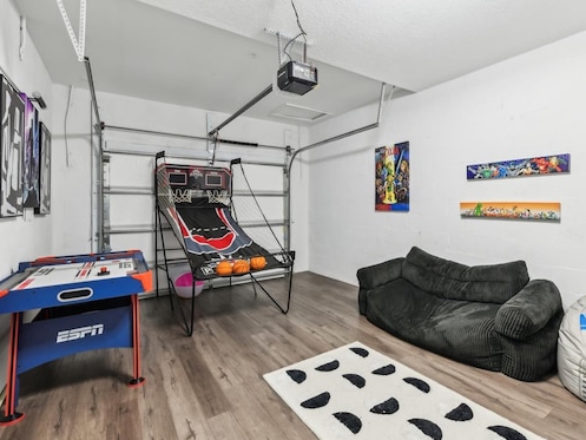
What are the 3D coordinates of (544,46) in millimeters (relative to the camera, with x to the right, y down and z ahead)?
(2252, -1554, 2503)

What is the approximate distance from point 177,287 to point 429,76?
13.0 ft

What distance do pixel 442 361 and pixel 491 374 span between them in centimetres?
35

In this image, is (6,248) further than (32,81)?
No

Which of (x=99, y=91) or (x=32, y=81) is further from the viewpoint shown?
(x=99, y=91)

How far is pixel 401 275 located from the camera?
3535mm

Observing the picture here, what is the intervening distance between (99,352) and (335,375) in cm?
201

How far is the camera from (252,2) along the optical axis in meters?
2.13

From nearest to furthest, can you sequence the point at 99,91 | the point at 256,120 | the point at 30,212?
the point at 30,212, the point at 99,91, the point at 256,120

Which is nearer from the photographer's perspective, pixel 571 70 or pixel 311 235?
pixel 571 70

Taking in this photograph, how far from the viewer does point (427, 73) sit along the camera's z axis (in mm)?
3151

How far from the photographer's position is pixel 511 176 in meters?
2.77

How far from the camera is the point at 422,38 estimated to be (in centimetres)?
245

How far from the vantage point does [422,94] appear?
12.0ft

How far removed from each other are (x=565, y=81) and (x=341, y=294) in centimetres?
335

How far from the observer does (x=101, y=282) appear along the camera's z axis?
2.06 meters

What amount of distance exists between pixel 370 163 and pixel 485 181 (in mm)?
1702

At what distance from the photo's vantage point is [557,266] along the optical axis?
2485mm

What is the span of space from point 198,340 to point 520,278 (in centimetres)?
298

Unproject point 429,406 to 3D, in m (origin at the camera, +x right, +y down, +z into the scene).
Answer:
(0.85, 1.15, 1.86)

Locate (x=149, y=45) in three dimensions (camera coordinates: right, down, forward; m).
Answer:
(-1.31, -1.63, 3.01)

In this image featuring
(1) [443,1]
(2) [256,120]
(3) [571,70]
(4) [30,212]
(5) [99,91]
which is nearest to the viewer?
(1) [443,1]

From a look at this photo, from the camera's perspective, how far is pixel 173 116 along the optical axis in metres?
4.69
